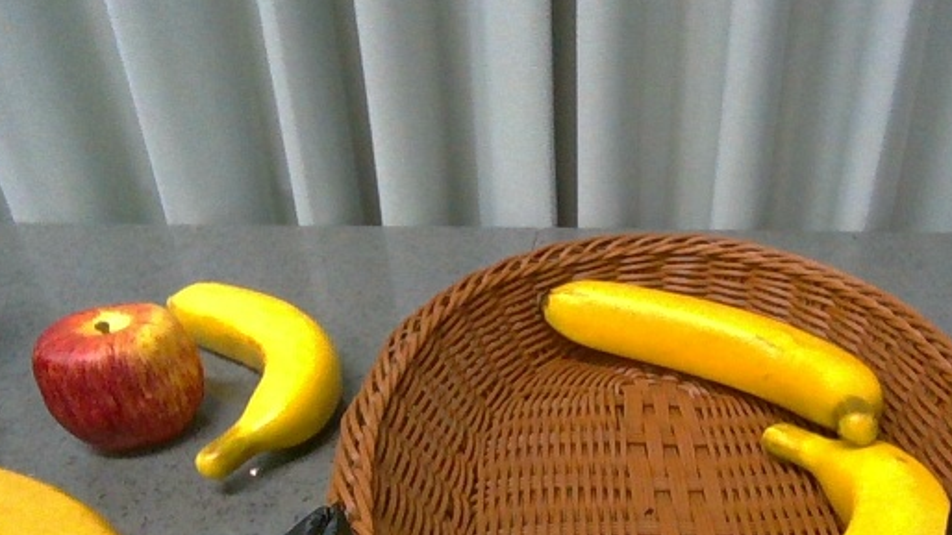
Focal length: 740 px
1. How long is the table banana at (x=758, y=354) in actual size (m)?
about 0.175 m
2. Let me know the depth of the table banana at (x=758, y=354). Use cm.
about 35.9 cm
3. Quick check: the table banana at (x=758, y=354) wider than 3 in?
no
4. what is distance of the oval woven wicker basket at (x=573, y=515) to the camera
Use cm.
about 31.2 cm
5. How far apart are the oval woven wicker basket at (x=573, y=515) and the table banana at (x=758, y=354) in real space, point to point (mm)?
about 122 mm
